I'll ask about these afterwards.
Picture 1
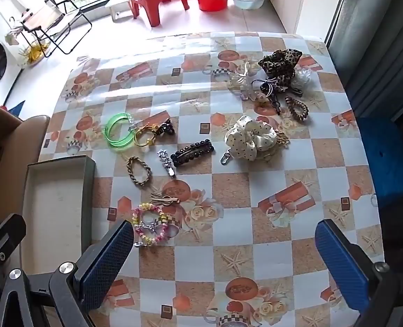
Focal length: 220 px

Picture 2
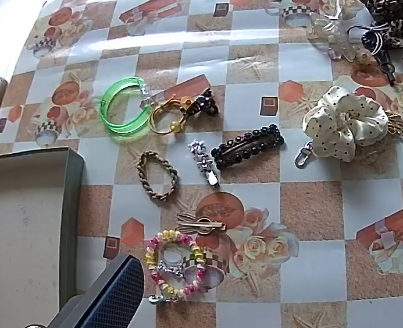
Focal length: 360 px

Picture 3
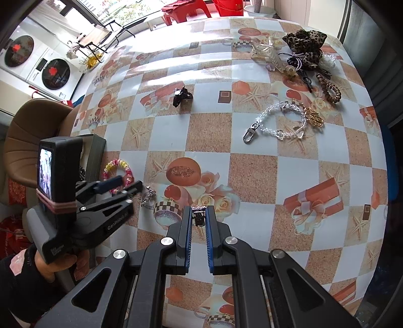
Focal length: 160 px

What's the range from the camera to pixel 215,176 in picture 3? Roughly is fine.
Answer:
21 centimetres
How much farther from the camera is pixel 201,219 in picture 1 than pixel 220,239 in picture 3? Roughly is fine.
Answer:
28 centimetres
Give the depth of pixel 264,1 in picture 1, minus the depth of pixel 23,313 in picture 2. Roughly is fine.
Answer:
107 centimetres
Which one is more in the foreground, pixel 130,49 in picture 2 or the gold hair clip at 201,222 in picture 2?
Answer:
the gold hair clip at 201,222 in picture 2
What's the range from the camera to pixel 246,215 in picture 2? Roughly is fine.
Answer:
37 centimetres
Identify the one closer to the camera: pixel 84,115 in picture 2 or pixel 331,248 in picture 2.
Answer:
pixel 331,248 in picture 2
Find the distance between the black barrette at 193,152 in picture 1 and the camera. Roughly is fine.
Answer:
40 centimetres
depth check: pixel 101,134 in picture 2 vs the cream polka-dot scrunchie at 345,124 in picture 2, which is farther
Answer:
pixel 101,134 in picture 2
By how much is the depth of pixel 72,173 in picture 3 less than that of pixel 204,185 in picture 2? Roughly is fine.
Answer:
30 centimetres
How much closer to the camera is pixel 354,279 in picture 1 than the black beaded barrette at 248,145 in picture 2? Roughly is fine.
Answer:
34 centimetres
